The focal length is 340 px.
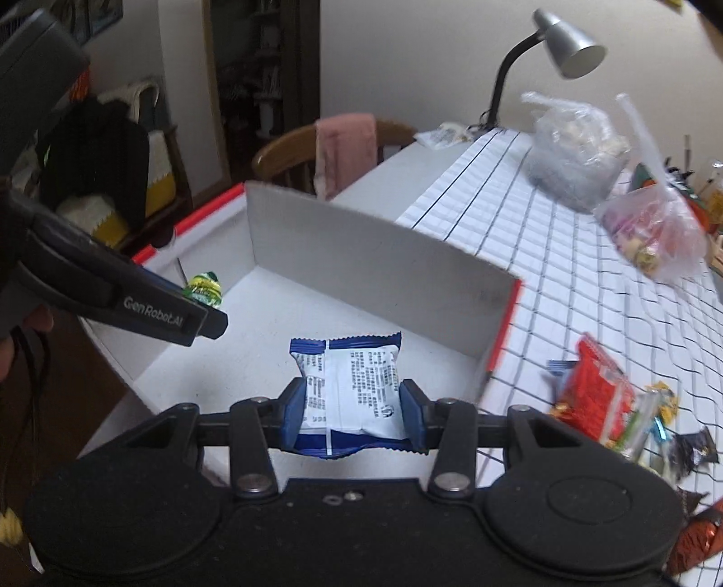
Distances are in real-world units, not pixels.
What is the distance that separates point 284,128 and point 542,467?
9.921ft

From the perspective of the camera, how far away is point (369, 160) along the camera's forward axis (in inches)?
30.41

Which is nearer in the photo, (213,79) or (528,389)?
(528,389)

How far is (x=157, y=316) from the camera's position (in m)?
0.108

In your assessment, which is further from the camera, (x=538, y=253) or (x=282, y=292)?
(x=538, y=253)

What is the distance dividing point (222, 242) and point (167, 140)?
64.19 inches

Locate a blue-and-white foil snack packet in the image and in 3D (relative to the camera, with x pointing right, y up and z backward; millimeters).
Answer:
[353,388], at (-1, -35, -145)

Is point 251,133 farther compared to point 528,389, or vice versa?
point 251,133

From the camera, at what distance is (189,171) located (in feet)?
5.634

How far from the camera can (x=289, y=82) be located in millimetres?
2196

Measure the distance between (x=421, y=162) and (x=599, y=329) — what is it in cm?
45.7

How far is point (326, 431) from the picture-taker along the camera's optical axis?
0.418 feet

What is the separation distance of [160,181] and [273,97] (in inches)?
64.76

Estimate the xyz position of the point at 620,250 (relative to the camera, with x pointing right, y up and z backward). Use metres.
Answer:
(0.463, 0.100, -0.449)

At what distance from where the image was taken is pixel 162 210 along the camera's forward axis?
5.174 ft

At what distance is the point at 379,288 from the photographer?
1.030 ft

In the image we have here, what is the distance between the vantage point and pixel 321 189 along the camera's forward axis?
0.795 metres

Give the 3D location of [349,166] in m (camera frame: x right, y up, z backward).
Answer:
(-0.015, 0.340, -0.765)
